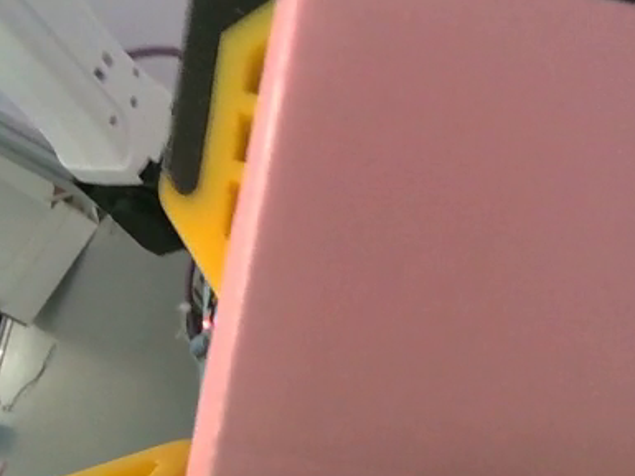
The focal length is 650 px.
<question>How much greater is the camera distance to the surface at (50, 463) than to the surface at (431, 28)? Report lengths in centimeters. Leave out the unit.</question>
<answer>62.4</answer>
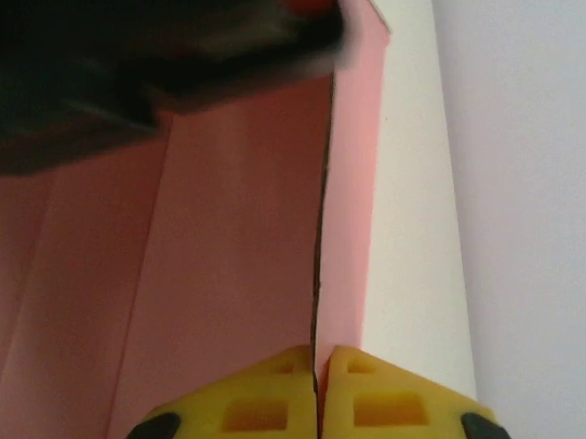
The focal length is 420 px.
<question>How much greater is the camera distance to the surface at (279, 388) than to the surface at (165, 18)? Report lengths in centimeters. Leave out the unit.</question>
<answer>3.0</answer>
